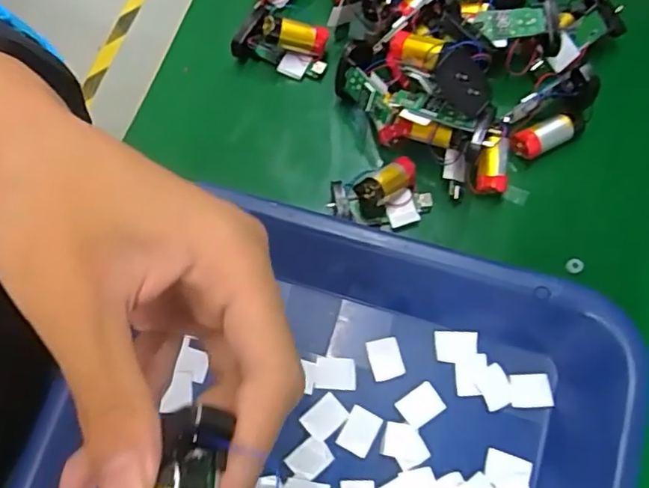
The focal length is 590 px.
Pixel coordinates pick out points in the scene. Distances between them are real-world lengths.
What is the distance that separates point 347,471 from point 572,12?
0.899 ft

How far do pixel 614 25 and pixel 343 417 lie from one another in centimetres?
25.6

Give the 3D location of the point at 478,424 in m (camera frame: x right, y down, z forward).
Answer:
(0.074, 0.086, 0.283)

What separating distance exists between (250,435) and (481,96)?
0.616ft

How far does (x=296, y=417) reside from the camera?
286 millimetres

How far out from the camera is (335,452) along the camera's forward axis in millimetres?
282

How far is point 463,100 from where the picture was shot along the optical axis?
0.919ft

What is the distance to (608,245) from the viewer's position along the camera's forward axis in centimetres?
31.7

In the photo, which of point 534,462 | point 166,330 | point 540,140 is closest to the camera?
point 166,330

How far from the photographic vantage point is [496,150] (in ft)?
0.992

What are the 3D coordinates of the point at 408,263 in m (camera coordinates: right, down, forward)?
(0.040, 0.009, 0.283)

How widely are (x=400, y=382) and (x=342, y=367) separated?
2.9cm

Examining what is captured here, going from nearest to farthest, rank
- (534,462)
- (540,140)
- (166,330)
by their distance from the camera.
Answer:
(166,330)
(534,462)
(540,140)

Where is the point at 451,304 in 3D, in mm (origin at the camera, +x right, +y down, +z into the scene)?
(62, 29, 290)

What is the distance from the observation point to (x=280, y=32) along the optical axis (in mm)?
329

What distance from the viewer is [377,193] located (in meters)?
0.300

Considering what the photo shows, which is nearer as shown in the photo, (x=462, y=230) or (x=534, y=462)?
(x=534, y=462)

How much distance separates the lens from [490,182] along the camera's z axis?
1.006ft

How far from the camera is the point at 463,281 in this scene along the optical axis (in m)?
0.281

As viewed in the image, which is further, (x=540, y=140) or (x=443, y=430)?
(x=540, y=140)

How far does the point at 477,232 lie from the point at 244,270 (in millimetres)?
188

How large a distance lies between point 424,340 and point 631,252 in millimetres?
123
